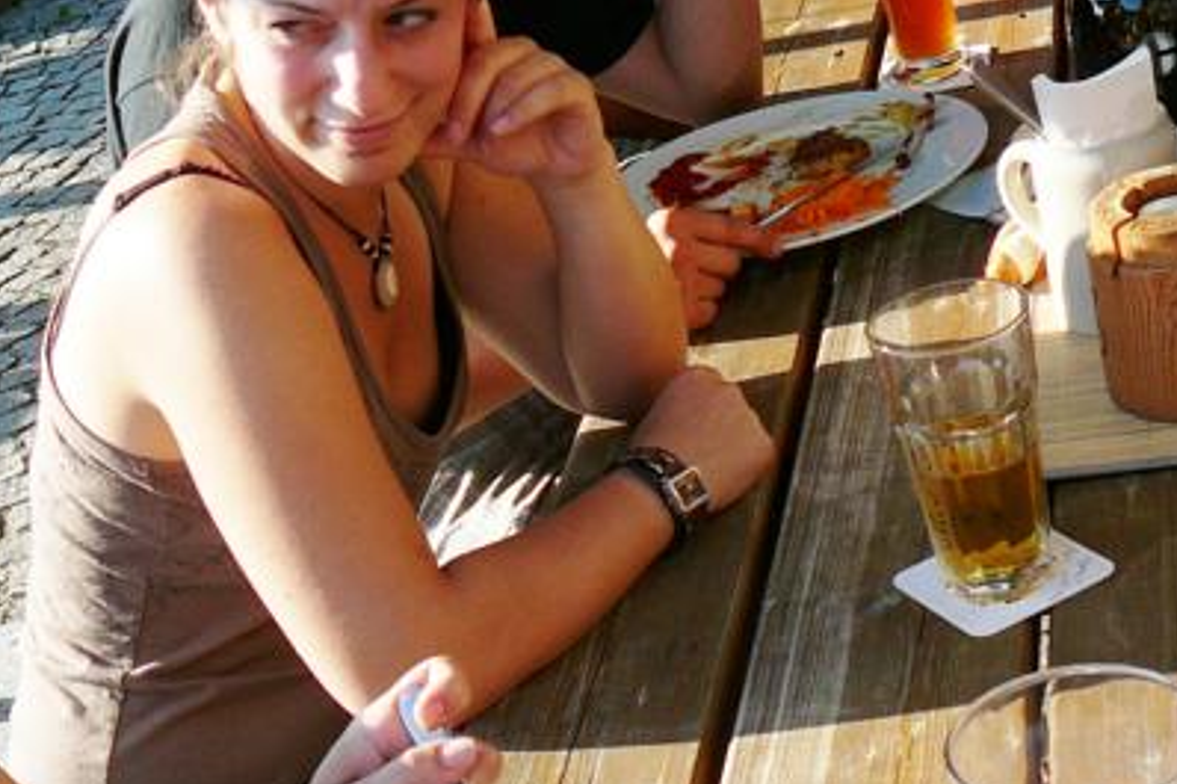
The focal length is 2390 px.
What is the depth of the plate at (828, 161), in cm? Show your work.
Edges: (649, 223), (982, 111)
Physical span ≈ 27.8 cm
Span in the image = √((982 - 649)² + (223 - 111)²) = 351 px
Depth = focal length × physical span / span in the image = 2390 × 27.8 / 351 = 189.3 cm
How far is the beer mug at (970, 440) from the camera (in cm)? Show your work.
Edges: (941, 284), (1003, 599)
Physical span ≈ 17.2 cm
Span in the image = √((1003 - 941)² + (599 - 284)²) = 321 px
Depth = focal length × physical span / span in the image = 2390 × 17.2 / 321 = 128.1 cm
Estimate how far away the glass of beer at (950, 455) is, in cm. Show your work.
Edges: (946, 282), (993, 597)
Physical span ≈ 17.0 cm
Span in the image = √((993 - 946)² + (597 - 282)²) = 318 px
Depth = focal length × physical span / span in the image = 2390 × 17.0 / 318 = 127.8 cm
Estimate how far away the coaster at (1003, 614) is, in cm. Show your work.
Edges: (913, 603), (1111, 560)
Physical span ≈ 11.3 cm
Span in the image = √((1111 - 913)² + (603 - 560)²) = 203 px
Depth = focal length × physical span / span in the image = 2390 × 11.3 / 203 = 133.0 cm
